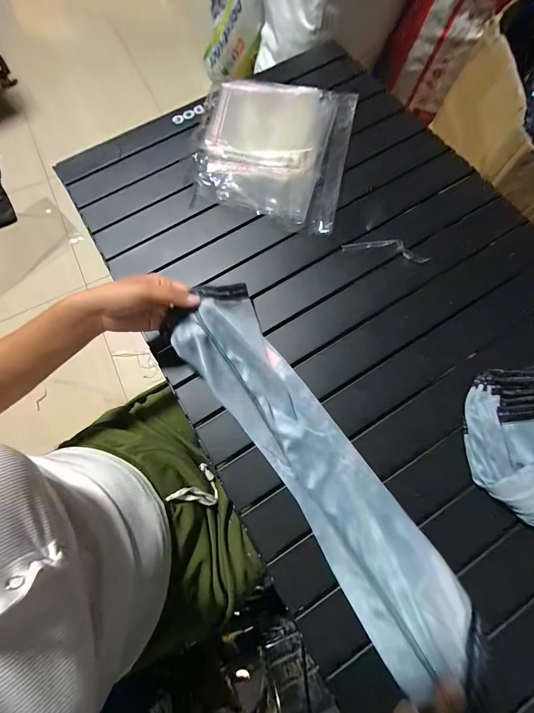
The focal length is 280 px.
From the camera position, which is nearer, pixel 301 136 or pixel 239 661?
pixel 301 136

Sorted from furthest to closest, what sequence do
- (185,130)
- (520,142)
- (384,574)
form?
(185,130)
(520,142)
(384,574)

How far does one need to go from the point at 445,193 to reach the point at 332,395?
364 millimetres

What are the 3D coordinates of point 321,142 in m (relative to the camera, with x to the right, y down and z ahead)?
(0.090, -0.355, 0.463)

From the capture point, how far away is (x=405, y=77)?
663 millimetres

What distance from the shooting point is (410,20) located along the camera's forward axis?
1.878 ft

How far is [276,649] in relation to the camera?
0.518 meters

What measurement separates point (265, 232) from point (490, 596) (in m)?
0.526

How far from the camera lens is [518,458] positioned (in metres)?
0.318

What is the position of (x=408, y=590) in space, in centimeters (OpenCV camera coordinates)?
(13.7, 22.5, 26.9)

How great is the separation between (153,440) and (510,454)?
0.453 meters

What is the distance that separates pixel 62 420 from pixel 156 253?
690 millimetres

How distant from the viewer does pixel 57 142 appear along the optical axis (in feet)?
3.368

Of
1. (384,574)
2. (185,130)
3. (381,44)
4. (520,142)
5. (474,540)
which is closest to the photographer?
(384,574)

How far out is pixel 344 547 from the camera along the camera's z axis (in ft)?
0.933

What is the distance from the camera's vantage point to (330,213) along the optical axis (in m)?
0.438

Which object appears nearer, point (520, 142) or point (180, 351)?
point (180, 351)

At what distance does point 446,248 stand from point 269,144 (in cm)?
33.4

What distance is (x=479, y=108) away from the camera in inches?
19.63

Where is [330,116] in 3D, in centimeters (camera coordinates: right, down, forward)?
(10.9, -41.2, 48.1)

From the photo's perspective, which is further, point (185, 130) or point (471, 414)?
point (185, 130)

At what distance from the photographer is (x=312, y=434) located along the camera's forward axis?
0.330 metres

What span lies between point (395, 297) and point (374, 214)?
0.148 meters
